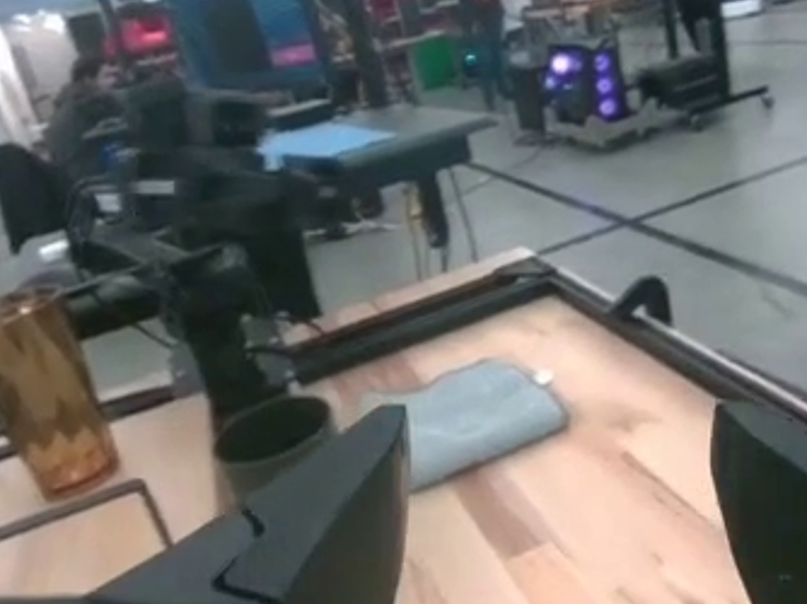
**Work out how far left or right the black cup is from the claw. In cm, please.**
Should be 15.8 cm left.

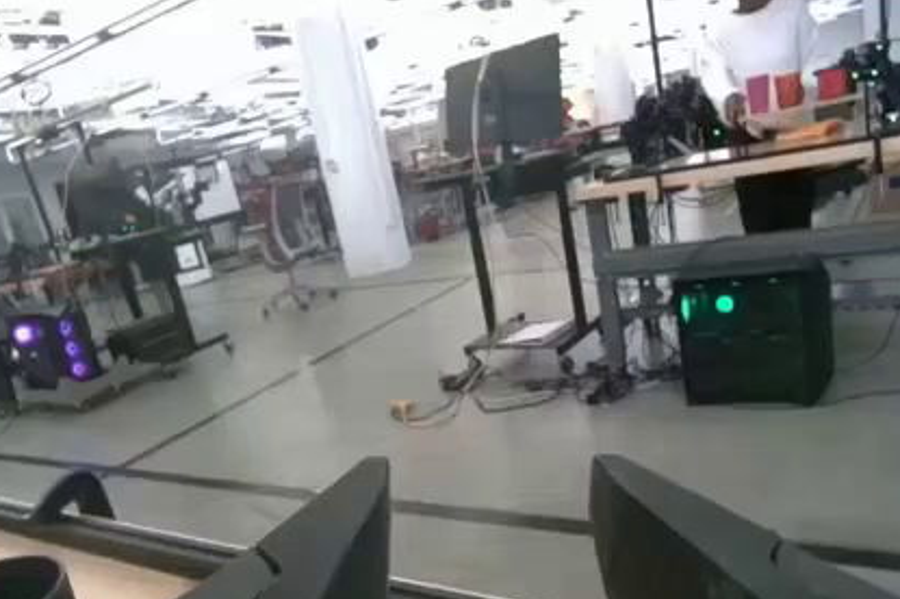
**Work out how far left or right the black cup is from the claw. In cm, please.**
Should be 18.5 cm left.

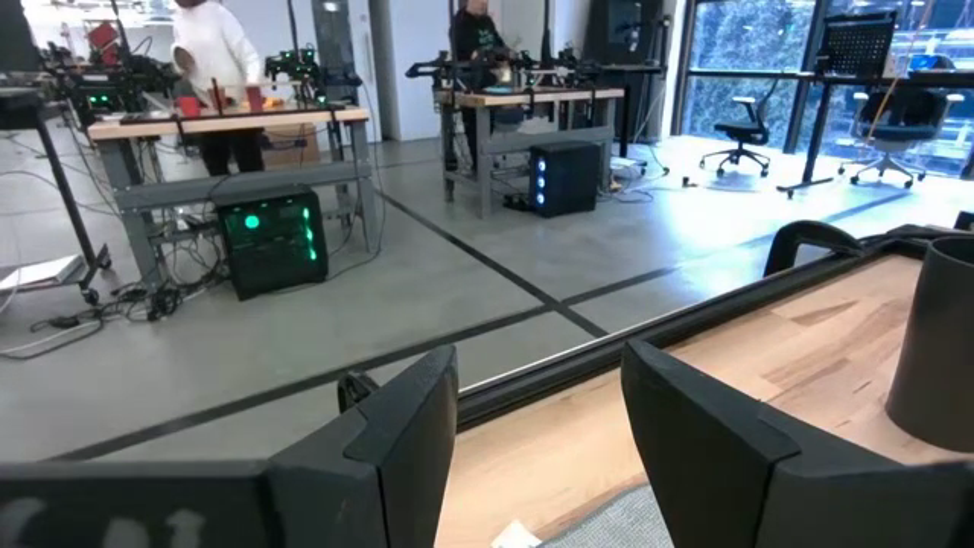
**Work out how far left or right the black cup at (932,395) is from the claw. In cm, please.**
Should be 29.2 cm right.

